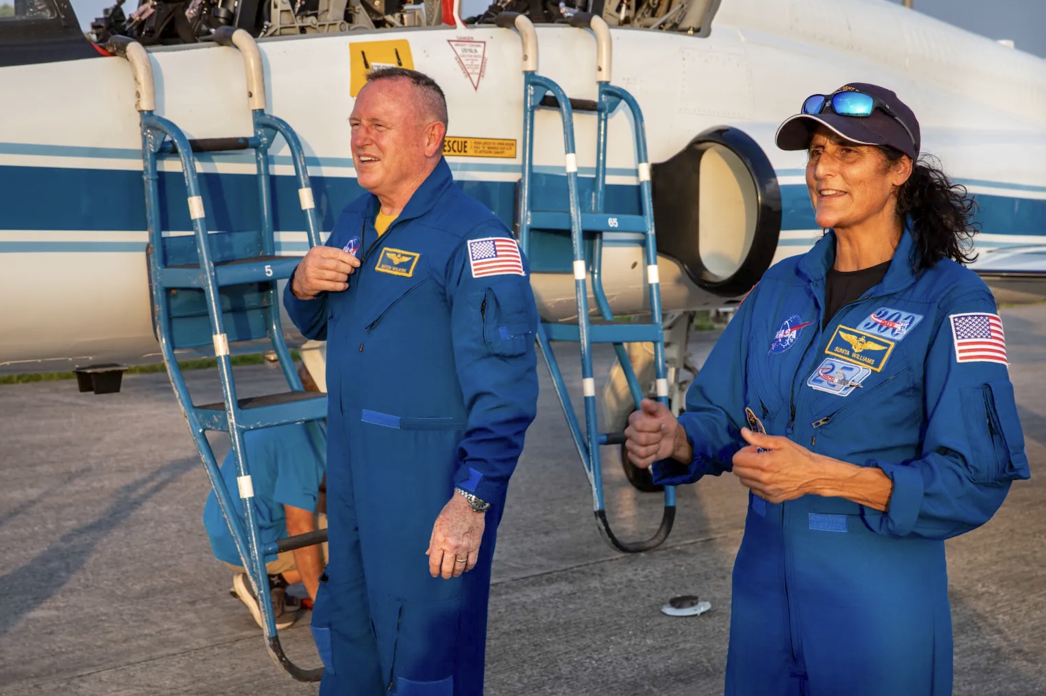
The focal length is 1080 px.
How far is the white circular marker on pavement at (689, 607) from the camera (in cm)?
493.0
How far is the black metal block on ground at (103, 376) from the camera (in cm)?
509.0
